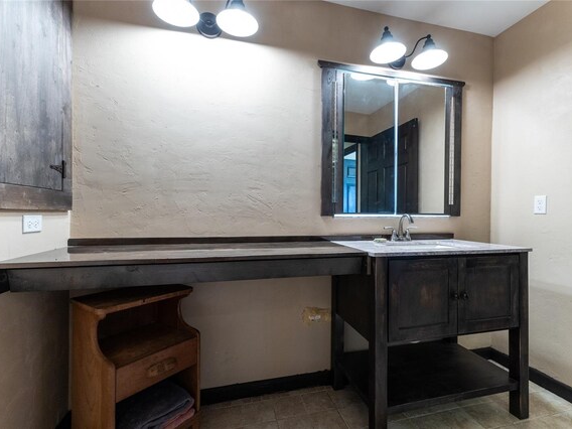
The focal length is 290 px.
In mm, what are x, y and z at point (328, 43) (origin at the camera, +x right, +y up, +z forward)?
(284, 1118, 1859)

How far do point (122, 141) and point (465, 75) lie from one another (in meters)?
2.40

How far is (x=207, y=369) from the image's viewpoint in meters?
1.70

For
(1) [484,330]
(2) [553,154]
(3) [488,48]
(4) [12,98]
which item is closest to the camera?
(4) [12,98]

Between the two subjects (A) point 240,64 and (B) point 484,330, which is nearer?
(B) point 484,330

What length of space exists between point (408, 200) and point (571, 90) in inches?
43.8

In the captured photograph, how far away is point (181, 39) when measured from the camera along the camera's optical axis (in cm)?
166

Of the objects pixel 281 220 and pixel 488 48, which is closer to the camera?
pixel 281 220

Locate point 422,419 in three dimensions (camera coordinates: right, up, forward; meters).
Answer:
(0.74, -1.11, 1.52)

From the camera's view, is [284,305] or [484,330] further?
[284,305]

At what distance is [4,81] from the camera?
3.41 feet

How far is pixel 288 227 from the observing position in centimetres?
180

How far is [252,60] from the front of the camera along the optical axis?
5.74 feet

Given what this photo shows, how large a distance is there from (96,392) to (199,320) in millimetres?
581

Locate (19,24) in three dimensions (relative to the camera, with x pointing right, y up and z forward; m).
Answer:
(-1.01, 0.72, 1.12)

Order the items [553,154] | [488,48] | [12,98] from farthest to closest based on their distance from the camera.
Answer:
1. [488,48]
2. [553,154]
3. [12,98]

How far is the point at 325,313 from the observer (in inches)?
73.1

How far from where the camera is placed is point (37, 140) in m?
1.25

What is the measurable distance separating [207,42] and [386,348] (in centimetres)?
192

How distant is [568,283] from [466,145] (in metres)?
1.09

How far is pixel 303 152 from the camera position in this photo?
71.6 inches

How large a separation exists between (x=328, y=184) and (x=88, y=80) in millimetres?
1455

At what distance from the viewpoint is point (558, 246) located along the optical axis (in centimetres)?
171
